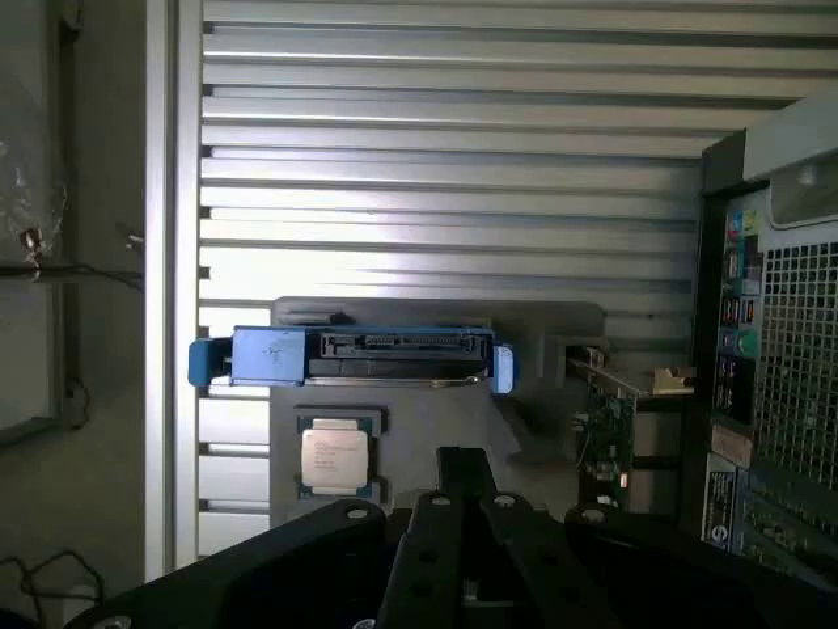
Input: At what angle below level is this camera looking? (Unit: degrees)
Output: 88 degrees.
